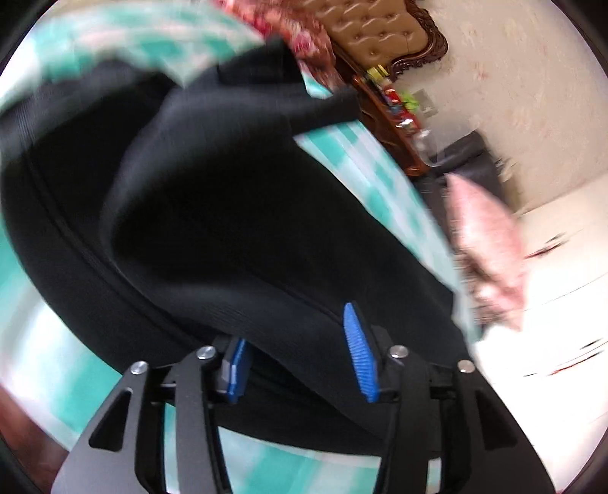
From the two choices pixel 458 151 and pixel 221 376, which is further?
pixel 458 151

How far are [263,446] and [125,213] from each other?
0.533ft

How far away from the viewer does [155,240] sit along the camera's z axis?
0.11m

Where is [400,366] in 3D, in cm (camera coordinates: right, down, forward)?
(3.2, 3.8, 6.6)

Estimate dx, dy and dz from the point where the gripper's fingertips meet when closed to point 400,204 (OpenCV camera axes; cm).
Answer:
(17.9, -11.9, 27.5)

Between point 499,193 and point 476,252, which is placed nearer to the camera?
point 476,252

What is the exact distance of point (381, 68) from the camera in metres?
0.90

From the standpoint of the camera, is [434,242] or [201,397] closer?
[201,397]

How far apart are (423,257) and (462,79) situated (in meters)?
1.25

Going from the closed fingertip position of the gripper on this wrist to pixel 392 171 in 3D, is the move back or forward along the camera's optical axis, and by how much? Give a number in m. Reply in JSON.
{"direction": "forward", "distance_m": 0.322}

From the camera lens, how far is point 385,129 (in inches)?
35.11

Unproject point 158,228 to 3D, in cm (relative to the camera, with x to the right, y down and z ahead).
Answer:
(-7.7, -1.1, 10.8)

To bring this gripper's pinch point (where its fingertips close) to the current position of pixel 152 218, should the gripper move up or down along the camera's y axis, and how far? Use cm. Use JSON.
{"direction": "up", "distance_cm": 5.1}

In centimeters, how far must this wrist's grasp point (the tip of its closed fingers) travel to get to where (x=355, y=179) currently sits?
23.3

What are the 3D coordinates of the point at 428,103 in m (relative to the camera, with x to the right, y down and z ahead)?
(0.723, -0.848, 1.032)

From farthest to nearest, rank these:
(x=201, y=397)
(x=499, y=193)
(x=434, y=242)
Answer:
(x=499, y=193)
(x=434, y=242)
(x=201, y=397)

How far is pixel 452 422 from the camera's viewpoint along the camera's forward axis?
0.05 m

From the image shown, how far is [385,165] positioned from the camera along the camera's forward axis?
43.1 cm

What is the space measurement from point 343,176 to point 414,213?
9.69 inches

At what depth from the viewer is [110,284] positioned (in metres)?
0.09

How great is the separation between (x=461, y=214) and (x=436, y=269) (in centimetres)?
51.2

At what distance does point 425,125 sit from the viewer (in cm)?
113.2

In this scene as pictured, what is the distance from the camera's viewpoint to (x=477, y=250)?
68.4cm

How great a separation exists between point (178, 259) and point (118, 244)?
0.04 metres

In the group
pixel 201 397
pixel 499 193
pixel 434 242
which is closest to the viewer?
pixel 201 397

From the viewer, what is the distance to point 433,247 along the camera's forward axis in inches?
19.14

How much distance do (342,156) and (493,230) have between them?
80.9 cm
